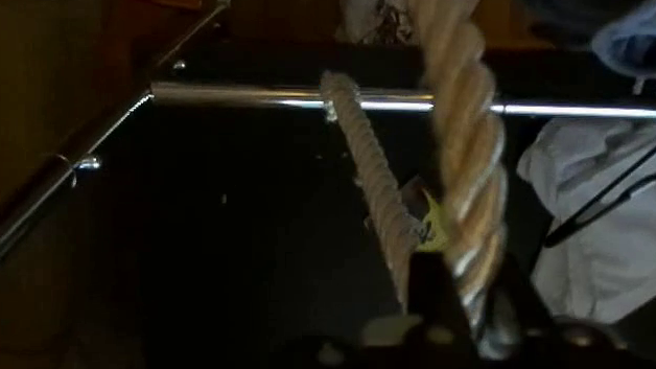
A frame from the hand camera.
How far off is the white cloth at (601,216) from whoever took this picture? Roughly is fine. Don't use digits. one thousand one hundred twelve millimetres
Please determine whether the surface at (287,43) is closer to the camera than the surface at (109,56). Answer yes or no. yes
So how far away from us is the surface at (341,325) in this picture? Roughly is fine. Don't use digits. one thousand one hundred ninety-seven millimetres
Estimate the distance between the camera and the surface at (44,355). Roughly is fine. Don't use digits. one thousand one hundred seventy-one millimetres
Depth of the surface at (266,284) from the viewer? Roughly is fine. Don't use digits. one thousand one hundred seventy-four millimetres
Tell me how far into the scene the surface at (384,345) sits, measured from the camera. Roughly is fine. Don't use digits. one hundred twenty-nine millimetres
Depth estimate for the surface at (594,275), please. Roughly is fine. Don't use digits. one thousand one hundred forty millimetres
